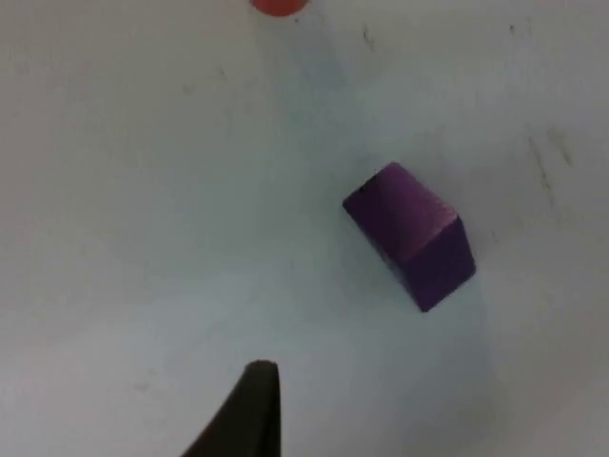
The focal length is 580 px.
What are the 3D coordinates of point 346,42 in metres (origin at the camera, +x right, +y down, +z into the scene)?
(0.018, -0.084, 0.242)

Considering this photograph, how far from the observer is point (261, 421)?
0.299ft

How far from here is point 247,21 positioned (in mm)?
238

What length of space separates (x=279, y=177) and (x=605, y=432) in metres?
0.18

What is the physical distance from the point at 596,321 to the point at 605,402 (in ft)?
0.12

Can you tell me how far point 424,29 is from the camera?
0.803 ft

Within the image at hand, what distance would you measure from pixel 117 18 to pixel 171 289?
11.1 cm

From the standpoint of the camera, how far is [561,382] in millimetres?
257

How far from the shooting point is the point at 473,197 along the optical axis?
24.9cm

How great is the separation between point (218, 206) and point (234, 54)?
62 mm

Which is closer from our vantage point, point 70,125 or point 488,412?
point 70,125

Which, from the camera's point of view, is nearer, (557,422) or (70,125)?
(70,125)

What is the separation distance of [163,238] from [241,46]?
0.09 metres

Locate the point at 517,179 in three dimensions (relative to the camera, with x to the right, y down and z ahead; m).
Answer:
(0.092, -0.028, 0.251)

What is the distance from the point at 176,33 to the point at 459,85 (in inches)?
4.68

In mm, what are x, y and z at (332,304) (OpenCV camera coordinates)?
(12, 25, 245)

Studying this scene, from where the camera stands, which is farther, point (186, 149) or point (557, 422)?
point (557, 422)

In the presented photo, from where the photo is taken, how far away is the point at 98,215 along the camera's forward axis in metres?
0.23

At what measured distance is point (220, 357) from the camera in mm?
241

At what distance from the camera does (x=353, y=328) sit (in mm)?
246

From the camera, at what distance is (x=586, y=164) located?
9.98 inches
